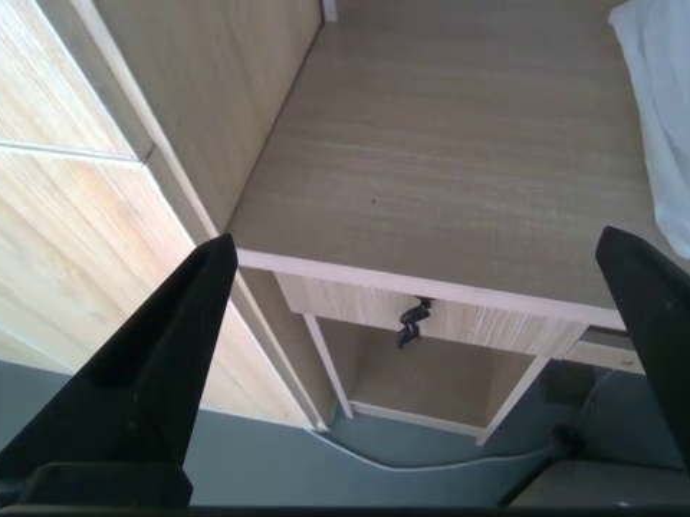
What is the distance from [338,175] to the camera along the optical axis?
431mm

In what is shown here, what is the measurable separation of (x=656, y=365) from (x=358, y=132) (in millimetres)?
393

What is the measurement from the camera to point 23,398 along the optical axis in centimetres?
113.9

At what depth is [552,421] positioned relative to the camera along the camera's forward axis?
3.170ft

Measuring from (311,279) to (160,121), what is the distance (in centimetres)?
19.8

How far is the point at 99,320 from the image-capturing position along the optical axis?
60.0 centimetres

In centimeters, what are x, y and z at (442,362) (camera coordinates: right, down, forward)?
(19.7, 21.1, 93.6)

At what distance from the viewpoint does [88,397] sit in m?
0.079

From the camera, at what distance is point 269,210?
0.415m

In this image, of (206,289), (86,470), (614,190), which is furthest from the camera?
(614,190)

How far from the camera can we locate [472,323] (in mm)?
449

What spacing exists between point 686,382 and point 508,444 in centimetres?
97.6

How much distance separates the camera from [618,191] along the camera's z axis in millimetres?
401

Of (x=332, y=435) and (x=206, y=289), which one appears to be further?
(x=332, y=435)

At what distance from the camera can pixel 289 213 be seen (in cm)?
41.2

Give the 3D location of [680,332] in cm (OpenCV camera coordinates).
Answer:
(6.7, 1.5, 9.0)

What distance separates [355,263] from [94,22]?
0.748 feet

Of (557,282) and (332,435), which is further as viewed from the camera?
(332,435)

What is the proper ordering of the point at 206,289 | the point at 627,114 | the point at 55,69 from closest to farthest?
the point at 206,289 < the point at 55,69 < the point at 627,114

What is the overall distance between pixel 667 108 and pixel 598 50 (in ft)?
0.592

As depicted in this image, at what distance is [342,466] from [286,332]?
0.494 metres

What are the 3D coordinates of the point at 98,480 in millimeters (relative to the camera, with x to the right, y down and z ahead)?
(-35, 32, 69)

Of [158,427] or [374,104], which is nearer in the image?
[158,427]
